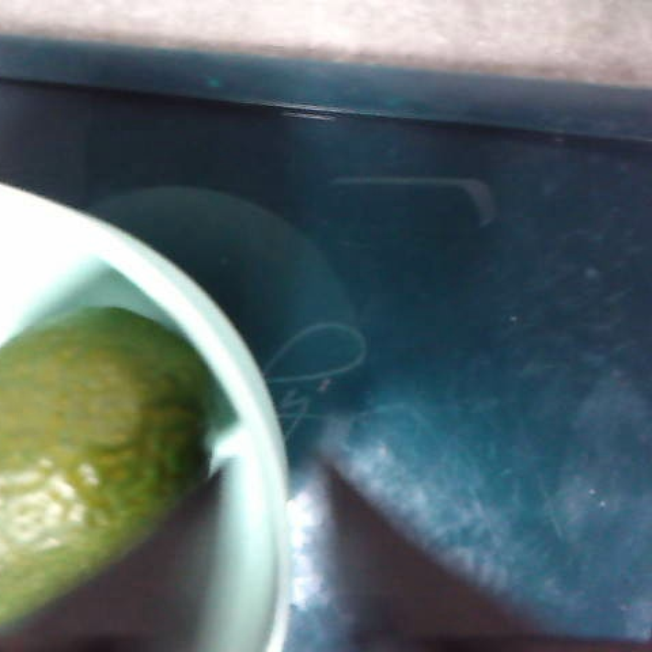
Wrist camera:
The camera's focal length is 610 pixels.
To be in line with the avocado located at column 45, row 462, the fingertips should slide 3.6 centimeters left.
